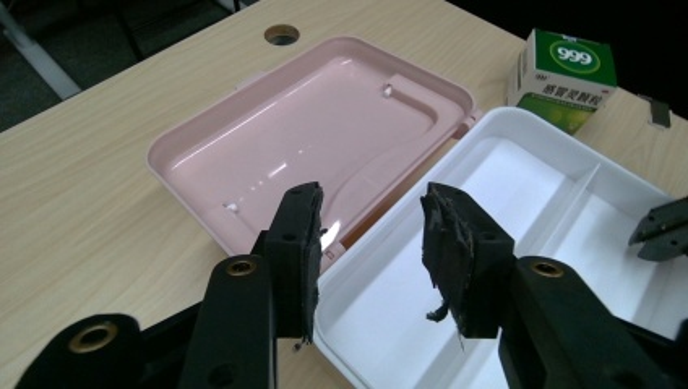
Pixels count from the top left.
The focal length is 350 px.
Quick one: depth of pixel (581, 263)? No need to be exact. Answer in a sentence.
Pixel (581, 263) is at a depth of 22 centimeters.
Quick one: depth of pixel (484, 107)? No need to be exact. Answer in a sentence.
Pixel (484, 107) is at a depth of 44 centimeters.
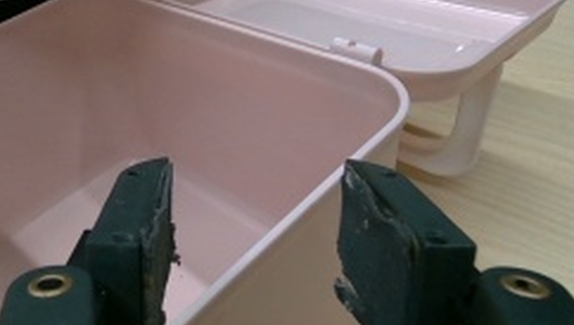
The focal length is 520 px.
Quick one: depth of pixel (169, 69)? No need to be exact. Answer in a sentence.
Pixel (169, 69) is at a depth of 28 centimeters.
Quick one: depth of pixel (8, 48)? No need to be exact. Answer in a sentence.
Pixel (8, 48) is at a depth of 26 centimeters.
